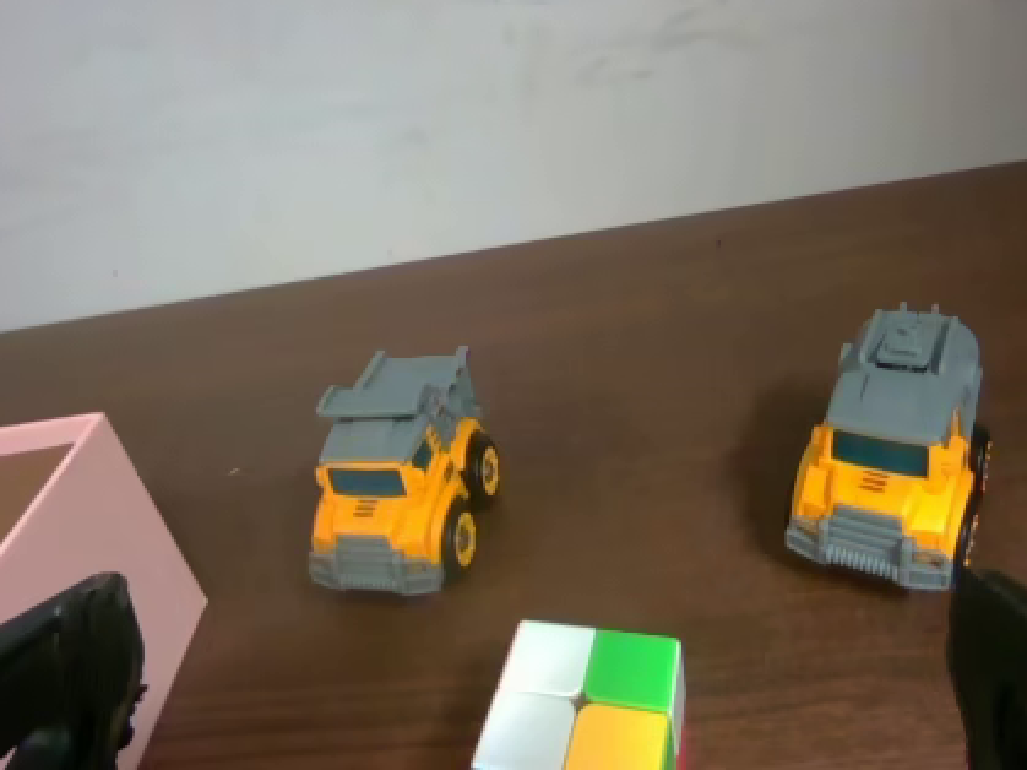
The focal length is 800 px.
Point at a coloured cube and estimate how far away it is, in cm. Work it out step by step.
Location: (587, 707)
Edge pixels: (496, 695), (682, 695)
Span in the image = 682 - 496 = 186 px
Actual span ~ 5.2 cm
Distance from the camera = focal length * actual span / span in the image = 800 * 5.2 / 186 = 22.4 cm
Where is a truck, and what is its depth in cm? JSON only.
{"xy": [408, 462], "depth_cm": 30.7}
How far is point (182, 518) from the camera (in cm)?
40.1
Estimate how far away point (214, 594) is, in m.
0.350
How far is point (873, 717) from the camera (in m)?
0.252
